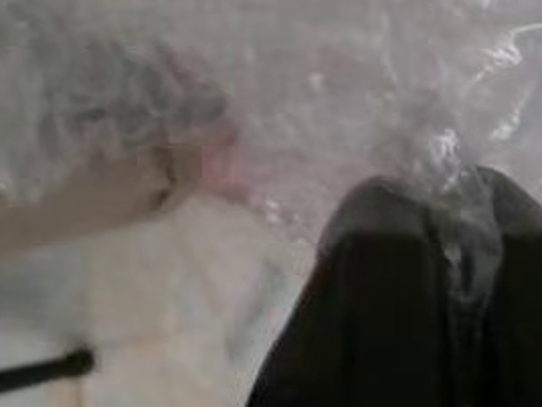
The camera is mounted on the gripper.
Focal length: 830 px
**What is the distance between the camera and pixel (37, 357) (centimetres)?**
Approx. 80 cm.

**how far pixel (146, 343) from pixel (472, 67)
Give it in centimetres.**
Approx. 68 cm.

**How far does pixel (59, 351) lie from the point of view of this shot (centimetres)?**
Approx. 79 cm.

